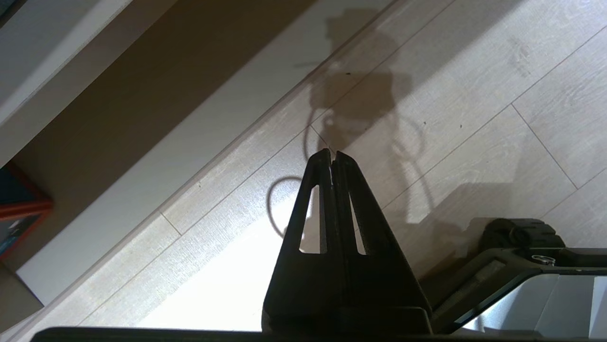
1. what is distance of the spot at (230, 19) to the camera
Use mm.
about 444mm
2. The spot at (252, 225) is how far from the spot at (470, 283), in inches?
about 13.9in
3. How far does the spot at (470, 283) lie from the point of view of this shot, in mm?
about 344mm
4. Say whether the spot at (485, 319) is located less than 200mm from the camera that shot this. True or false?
false
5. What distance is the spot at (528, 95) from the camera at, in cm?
about 52.3cm
